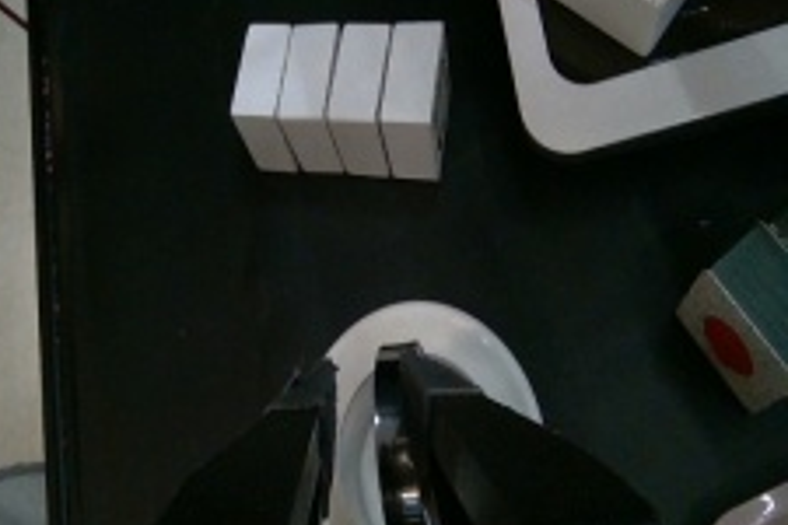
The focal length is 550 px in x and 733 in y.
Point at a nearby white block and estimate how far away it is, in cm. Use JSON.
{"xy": [341, 99], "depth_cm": 23.7}
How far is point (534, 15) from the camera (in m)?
0.226
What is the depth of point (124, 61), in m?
0.345
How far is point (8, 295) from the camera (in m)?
1.468
